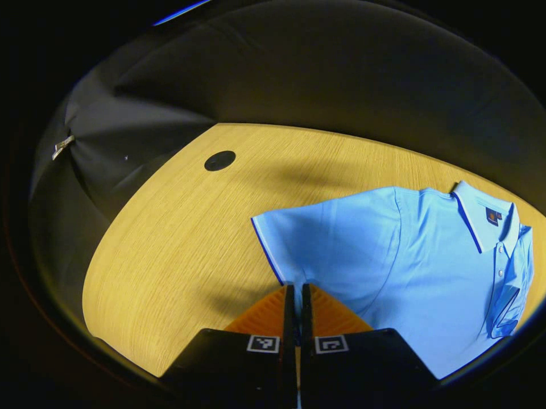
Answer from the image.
> How far off is pixel <328, 238> from whoever took this picture?
16.8 cm
> Not the pixel distance, the real one: how far is pixel <446, 139> from pixel <195, 133>?
51.4 cm
> Guess how far pixel <195, 133> is from the lens.
39.9 cm
> Depth reading at pixel <268, 215>?
19.2 cm
> Measure the straight-line distance from pixel <268, 215> to pixel <395, 102>.
22.4 cm
> Tell me the distance between the camera and pixel <446, 139>.
15.6 cm
> How far is pixel <328, 238> from pixel <243, 97>?
27.9 cm
> What's the z-distance of pixel <243, 97> from the camera?
25.5 cm
